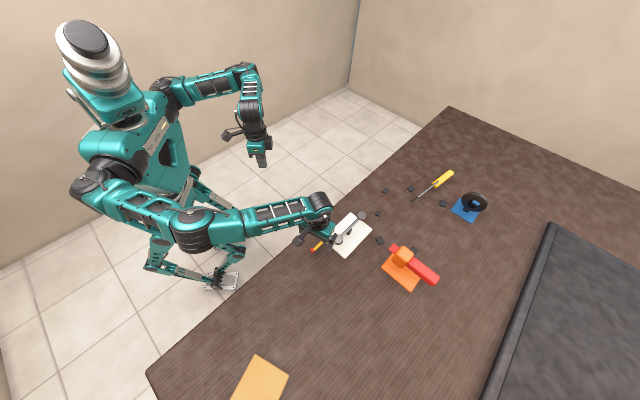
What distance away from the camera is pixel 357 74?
2.786 metres

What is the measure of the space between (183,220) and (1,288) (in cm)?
203.9

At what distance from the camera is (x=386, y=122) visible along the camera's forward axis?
2629mm

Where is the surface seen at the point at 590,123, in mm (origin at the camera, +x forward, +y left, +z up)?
(1669, -1991, 563)

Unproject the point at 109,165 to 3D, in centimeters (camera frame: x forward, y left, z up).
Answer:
(57.6, 53.4, 8.8)

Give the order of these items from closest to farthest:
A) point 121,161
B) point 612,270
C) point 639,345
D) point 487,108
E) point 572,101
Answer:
point 121,161
point 639,345
point 612,270
point 572,101
point 487,108

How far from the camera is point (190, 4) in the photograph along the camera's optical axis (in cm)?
140.0

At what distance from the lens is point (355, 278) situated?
2.704ft

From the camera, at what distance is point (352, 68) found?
2.786 meters

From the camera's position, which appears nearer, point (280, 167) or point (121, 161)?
point (121, 161)

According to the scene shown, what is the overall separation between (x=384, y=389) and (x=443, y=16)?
8.448ft

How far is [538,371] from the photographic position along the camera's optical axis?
0.663m

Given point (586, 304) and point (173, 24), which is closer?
point (586, 304)

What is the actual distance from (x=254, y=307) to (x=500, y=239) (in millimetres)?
1008

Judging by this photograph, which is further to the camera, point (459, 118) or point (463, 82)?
point (463, 82)

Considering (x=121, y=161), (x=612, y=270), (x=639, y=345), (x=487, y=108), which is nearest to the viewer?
(x=121, y=161)

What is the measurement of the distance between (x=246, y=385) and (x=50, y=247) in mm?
1949

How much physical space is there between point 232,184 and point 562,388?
2095 millimetres

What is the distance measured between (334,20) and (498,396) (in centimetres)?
289.8

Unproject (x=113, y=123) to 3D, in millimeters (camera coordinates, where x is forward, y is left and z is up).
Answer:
(629, 573, 212)

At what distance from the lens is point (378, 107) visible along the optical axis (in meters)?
2.803

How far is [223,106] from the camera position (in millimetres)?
1954

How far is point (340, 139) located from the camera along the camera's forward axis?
2.414 m
